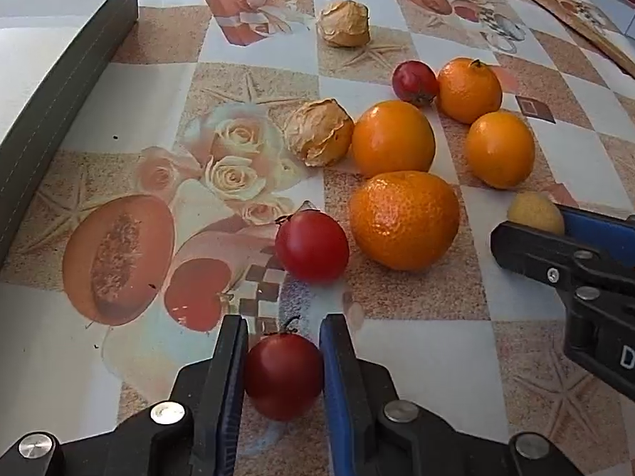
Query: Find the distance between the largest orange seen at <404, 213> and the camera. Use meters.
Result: 0.135
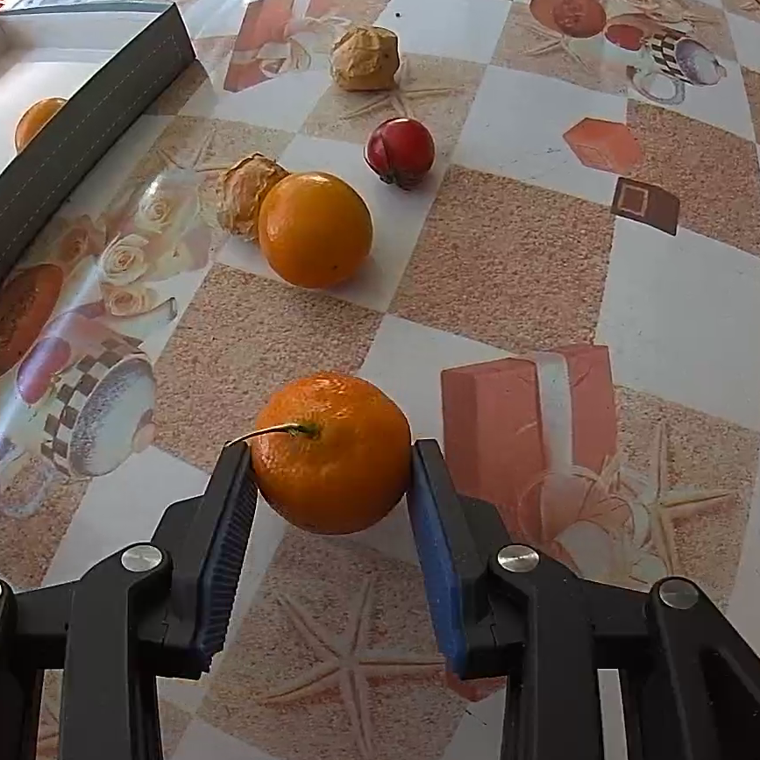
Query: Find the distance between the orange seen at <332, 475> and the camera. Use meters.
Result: 0.102
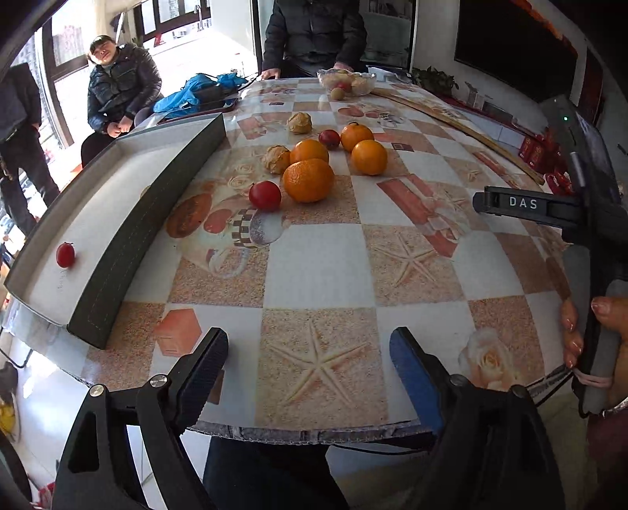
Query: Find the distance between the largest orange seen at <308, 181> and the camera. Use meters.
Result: 0.160
